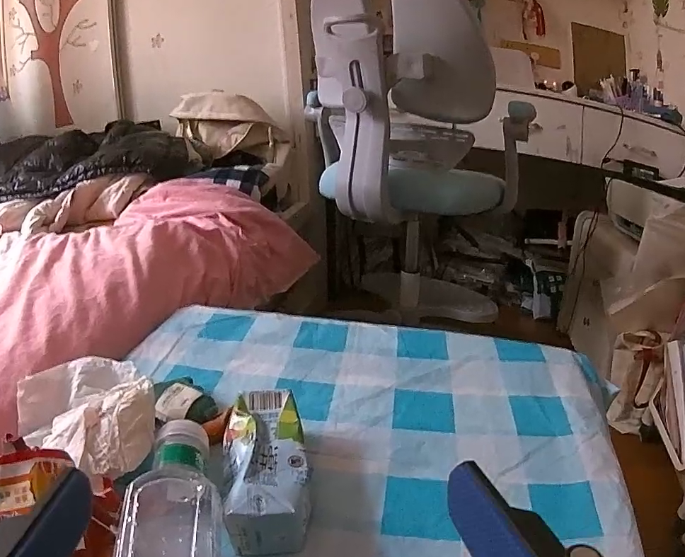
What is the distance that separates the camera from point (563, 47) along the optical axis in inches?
56.54

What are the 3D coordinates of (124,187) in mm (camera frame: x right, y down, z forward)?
(-468, -217, 863)

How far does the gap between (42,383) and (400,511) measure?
1.091 feet

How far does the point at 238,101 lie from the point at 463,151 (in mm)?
628

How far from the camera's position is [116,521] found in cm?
21.6

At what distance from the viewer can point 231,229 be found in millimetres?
747

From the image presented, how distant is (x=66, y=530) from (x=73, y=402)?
1.029 ft

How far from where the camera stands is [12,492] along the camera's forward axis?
190 mm

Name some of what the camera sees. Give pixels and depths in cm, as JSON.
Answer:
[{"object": "worktop", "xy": [448, 440], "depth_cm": 33.6}]

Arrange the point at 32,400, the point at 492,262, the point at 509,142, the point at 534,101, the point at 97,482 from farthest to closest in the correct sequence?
the point at 492,262, the point at 534,101, the point at 509,142, the point at 32,400, the point at 97,482

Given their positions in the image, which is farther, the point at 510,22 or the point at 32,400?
the point at 510,22

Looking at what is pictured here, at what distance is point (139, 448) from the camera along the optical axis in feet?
0.871

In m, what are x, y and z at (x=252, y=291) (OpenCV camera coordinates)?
(-0.156, 0.021, 0.753)

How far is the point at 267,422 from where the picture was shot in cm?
29.8

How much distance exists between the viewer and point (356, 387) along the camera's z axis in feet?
1.320

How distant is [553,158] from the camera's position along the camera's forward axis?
3.844ft

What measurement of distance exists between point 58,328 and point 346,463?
339 mm

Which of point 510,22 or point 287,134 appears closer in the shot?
point 287,134
